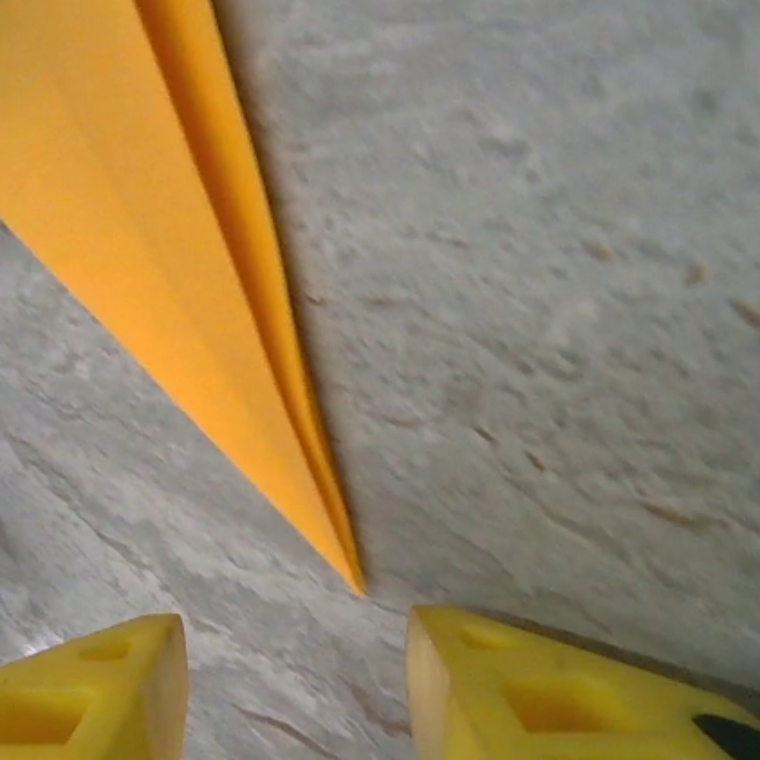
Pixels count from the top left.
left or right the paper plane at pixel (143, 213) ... Left.
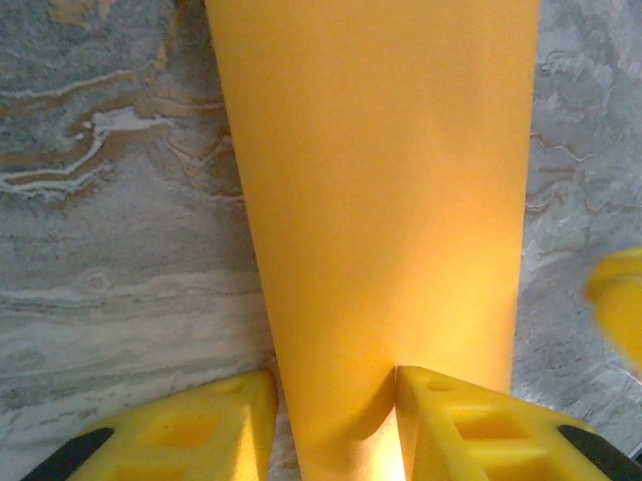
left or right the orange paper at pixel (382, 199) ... Right.
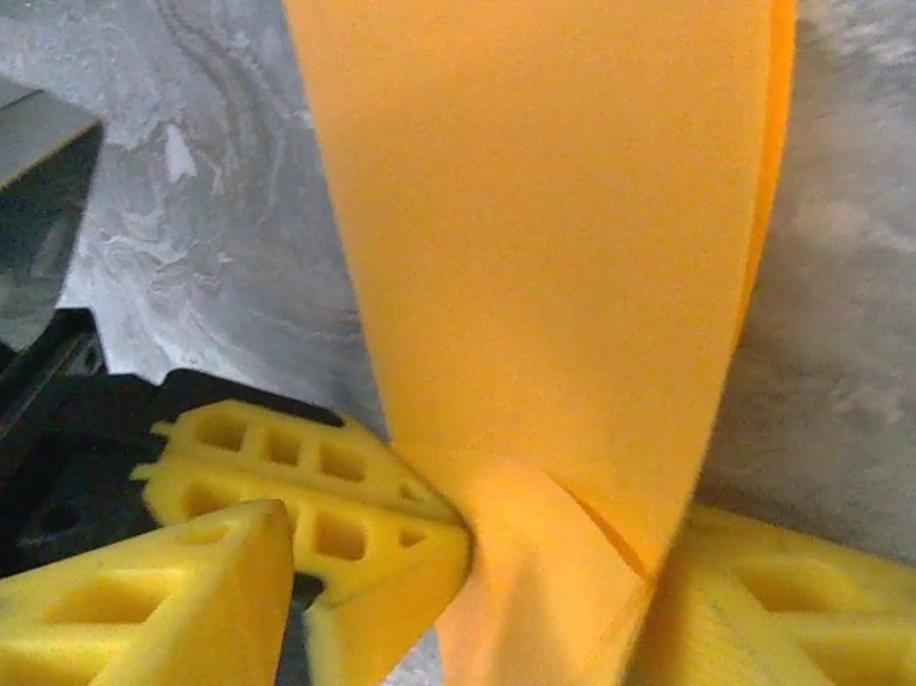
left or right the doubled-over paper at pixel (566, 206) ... Right.
